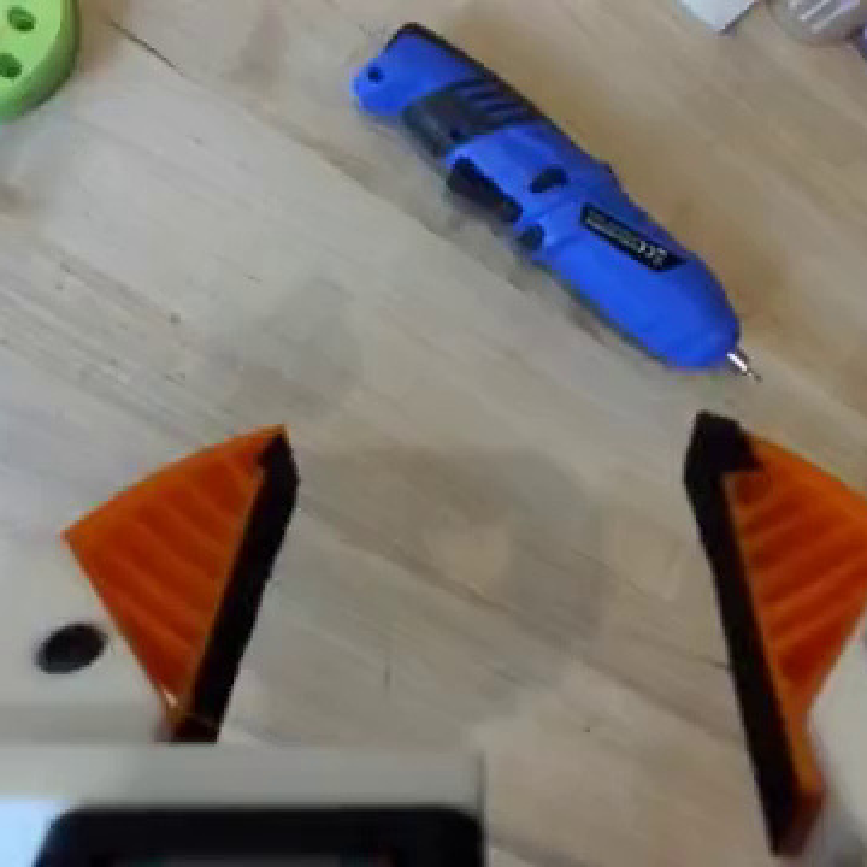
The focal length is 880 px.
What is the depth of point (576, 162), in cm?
39.2
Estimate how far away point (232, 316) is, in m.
0.379
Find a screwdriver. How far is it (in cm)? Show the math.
Location: (555, 196)
Opposite edges: (527, 251), (603, 161)
Size in the image = sqrt((603 - 527)^2 + (251 - 161)^2) = 118 px
Real size: about 5.3 cm
Distance from the camera = focal length * real size / size in the image = 880 * 5.3 / 118 = 39.5 cm
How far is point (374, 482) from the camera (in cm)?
39.2
